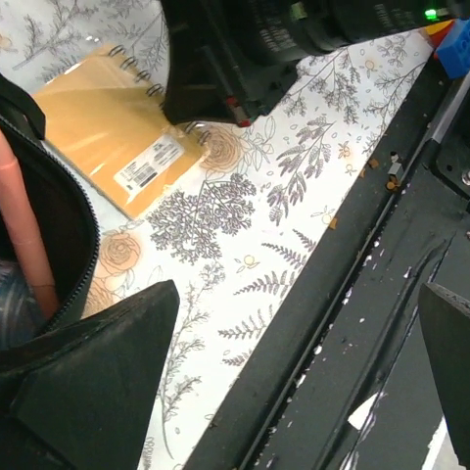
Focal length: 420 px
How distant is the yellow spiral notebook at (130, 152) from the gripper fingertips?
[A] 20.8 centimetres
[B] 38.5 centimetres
A
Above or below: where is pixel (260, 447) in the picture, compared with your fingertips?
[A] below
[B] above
A
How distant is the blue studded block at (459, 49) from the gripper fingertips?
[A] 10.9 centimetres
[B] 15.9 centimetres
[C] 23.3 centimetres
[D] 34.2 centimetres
D
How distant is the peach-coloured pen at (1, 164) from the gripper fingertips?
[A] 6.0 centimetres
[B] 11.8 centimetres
B
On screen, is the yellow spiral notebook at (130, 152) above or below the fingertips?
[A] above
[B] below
A
